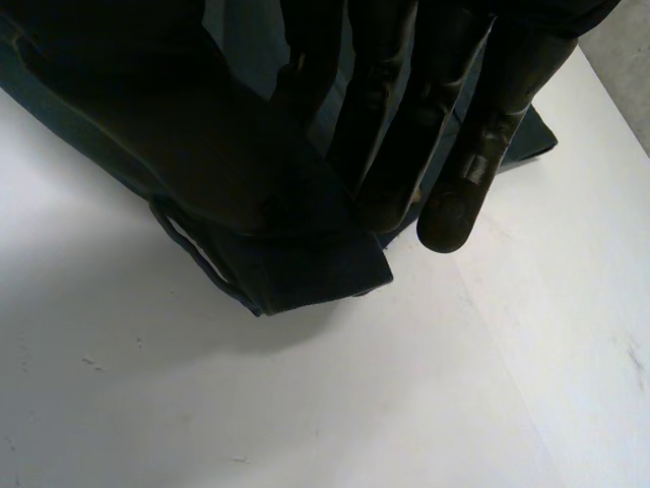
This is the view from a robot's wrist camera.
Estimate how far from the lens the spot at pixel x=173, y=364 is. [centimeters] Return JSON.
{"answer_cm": 14.8}
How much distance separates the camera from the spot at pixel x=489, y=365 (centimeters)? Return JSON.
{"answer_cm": 23.5}
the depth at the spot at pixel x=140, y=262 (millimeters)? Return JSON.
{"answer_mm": 155}
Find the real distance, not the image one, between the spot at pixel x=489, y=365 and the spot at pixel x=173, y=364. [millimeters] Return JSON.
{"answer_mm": 179}
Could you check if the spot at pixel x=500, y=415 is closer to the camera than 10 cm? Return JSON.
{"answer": false}
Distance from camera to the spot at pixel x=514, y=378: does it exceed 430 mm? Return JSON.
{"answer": false}
